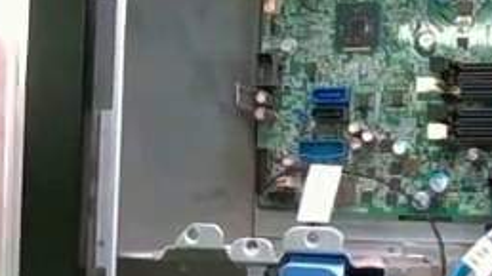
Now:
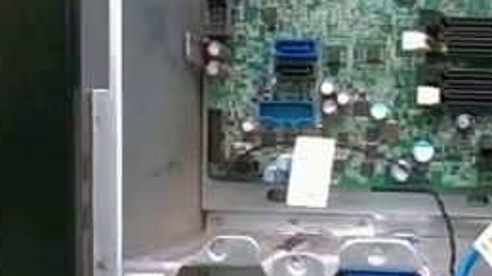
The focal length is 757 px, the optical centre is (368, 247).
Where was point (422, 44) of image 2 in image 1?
[433, 87]
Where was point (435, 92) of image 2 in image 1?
[444, 128]
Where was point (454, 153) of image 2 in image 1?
[469, 184]
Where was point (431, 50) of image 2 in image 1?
[444, 92]
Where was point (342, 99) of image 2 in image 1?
[366, 137]
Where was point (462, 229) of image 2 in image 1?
hidden
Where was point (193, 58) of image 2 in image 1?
[242, 104]
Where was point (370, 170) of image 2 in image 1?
[394, 200]
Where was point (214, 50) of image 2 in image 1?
[261, 98]
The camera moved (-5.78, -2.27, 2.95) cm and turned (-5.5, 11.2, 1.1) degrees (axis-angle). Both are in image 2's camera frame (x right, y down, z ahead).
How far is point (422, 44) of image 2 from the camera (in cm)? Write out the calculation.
Match in image 1: (433, 87)
Lens distortion: small
Without the rotation = (433, 87) rotated by (5.5, -11.2, -1.1) degrees = (280, 9)
Parallax in x = 280 - 422 = -142 px
Pixels from centre = 280 - 368 = -88 px
Depth = (focal length * move right - pixels from centre * move ahead) / parallax = (757 * (-5.78) - (-88) * 2.95) / (-142) = (-4375.46 - (-259.6)) / (-142) = -4115.86 / (-142) = 29.0 cm
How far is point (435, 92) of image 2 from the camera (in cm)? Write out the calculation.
Match in image 1: (444, 128)
Lens distortion: small
Without the rotation = (444, 128) rotated by (5.5, -11.2, -1.1) degrees = (292, 52)
Parallax in x = 292 - 435 = -143 px
Pixels from centre = 292 - 368 = -76 px
Depth = (focal length * move right - pixels from centre * move ahead) / parallax = (757 * (-5.78) - (-76) * 2.95) / (-143) = (-4375.46 - (-224.2)) / (-143) = -4151.26 / (-143) = 29.0 cm
